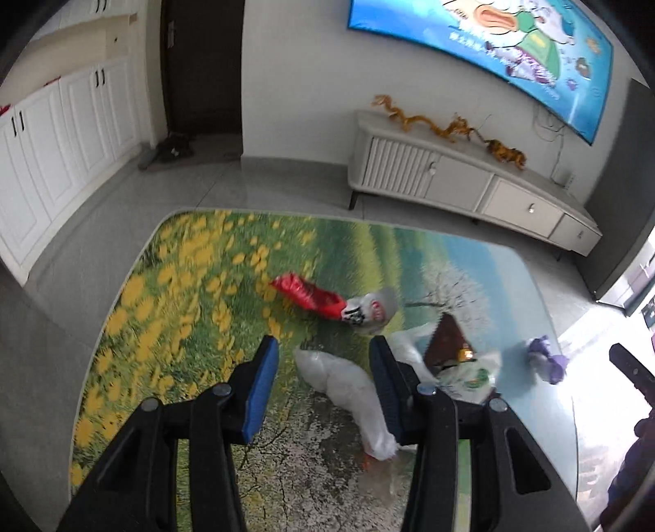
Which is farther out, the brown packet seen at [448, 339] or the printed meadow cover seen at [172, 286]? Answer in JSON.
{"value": "printed meadow cover"}
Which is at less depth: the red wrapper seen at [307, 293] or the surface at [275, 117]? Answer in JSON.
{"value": "red wrapper seen at [307, 293]"}
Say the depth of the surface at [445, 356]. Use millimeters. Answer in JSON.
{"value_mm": 180}
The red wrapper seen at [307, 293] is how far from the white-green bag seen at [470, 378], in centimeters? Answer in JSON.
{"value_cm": 15.4}
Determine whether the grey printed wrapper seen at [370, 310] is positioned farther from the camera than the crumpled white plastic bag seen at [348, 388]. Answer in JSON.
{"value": true}
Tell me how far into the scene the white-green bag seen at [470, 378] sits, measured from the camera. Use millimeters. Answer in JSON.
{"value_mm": 140}
